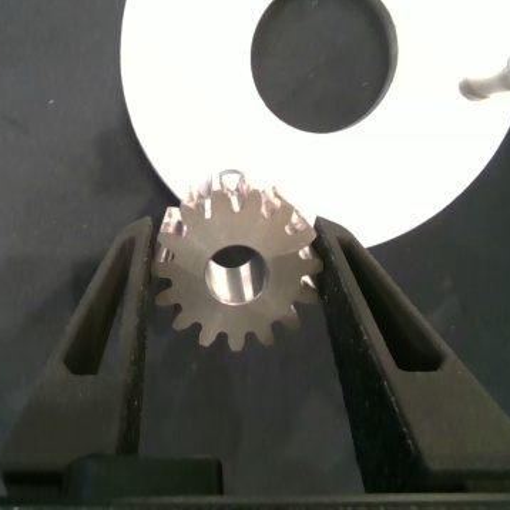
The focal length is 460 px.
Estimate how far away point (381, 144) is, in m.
0.160
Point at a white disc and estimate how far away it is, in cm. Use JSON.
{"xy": [373, 175], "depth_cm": 16.3}
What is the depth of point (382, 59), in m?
0.159
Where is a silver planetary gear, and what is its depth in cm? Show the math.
Pixel: (257, 230)
Opposite edges: (184, 201), (277, 321)
Size in pixels = √((277 − 184)² + (321 − 201)²) = 152 px
True size ≈ 3.7 cm
Depth = focal length × true size / size in pixels = 460 × 3.7 / 152 = 11.2 cm
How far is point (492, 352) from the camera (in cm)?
18.3
